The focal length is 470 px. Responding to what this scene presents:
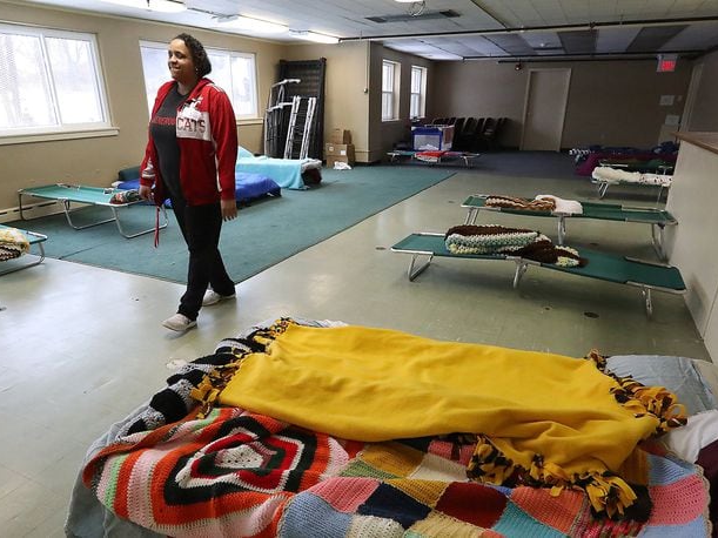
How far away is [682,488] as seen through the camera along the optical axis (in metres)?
1.14

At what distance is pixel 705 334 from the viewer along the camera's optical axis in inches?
105

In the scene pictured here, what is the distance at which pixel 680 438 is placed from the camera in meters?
1.29

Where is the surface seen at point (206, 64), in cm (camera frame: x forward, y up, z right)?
(260, 113, -85)

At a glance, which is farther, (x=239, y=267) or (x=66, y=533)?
(x=239, y=267)

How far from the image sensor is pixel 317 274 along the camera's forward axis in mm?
3758

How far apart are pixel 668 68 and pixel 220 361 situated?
12613 millimetres

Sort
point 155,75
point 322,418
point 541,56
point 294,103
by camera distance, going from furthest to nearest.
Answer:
point 541,56 → point 294,103 → point 155,75 → point 322,418

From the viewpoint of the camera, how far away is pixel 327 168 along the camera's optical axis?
9477mm

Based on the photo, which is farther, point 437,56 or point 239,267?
point 437,56

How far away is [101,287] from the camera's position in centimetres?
347

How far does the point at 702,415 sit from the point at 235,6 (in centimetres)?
615

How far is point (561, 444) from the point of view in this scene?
123cm

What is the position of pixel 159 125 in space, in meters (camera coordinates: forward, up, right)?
(2.55, 0.78, -1.09)

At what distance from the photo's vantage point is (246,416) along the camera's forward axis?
1.41 m

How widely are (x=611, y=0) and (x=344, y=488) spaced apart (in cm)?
636

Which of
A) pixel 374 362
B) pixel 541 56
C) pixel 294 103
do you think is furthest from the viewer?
pixel 541 56

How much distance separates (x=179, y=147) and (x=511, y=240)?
2.25 m

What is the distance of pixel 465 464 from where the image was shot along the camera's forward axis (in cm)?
128

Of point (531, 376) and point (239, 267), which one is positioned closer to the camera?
point (531, 376)

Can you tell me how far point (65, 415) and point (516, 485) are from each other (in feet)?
6.26

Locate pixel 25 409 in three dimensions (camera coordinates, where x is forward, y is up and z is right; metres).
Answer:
(2.10, -0.63, -1.50)

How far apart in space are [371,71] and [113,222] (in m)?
5.96
